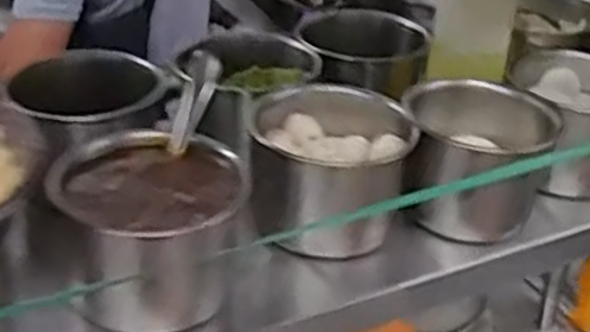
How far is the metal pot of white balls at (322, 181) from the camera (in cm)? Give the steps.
Edges: (332, 84), (332, 260)
Actual span: about 13.7 cm
Span in pixels = 260 - 84 = 176 px
Focal length: about 880 px
Depth = focal length * actual span / span in pixels = 880 * 13.7 / 176 = 68.5 cm
